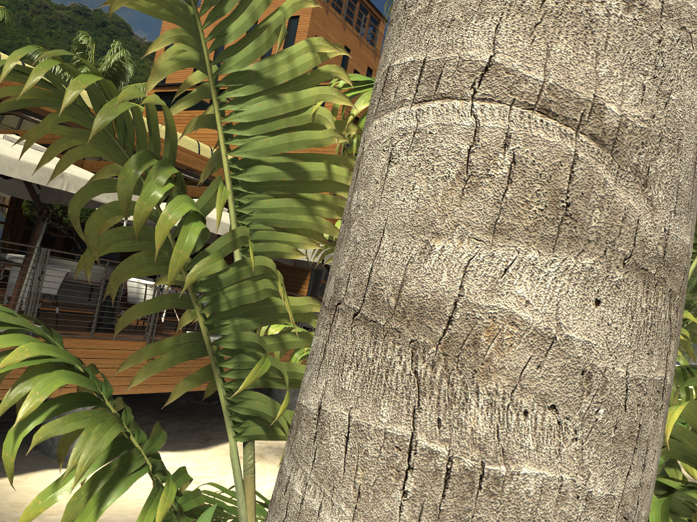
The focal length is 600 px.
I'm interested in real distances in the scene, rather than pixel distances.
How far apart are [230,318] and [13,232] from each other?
16.7 m

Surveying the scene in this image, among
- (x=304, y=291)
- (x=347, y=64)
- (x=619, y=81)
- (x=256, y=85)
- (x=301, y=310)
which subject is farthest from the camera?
(x=347, y=64)

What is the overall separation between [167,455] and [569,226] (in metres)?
9.51

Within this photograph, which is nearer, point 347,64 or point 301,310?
point 301,310

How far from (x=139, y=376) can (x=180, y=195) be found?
0.89 meters

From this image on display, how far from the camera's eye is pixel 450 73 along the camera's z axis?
23.8 inches

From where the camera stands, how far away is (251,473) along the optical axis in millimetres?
2086

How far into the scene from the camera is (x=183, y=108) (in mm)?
2329

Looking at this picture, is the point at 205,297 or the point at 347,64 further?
the point at 347,64

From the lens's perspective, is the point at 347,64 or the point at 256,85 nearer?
the point at 256,85

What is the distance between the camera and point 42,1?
34.3 metres

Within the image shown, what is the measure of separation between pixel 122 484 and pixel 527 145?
1.74 m

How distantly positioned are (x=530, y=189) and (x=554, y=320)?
4.7 inches

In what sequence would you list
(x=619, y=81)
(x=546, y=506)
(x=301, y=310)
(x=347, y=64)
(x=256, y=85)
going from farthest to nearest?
(x=347, y=64)
(x=256, y=85)
(x=301, y=310)
(x=619, y=81)
(x=546, y=506)

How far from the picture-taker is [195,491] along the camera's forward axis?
7.76 feet

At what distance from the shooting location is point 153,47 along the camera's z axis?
228cm

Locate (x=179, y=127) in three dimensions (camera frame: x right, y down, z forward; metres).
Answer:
(-5.47, -3.95, 19.51)

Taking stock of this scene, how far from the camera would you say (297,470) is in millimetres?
627

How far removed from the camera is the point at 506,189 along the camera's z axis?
554mm

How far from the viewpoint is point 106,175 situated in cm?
220

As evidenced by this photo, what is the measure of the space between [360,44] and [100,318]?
26.9m

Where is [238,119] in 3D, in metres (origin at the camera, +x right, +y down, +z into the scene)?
(-0.37, -0.44, 2.04)

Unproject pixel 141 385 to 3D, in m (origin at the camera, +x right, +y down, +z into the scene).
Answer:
(-2.80, 1.85, 8.16)
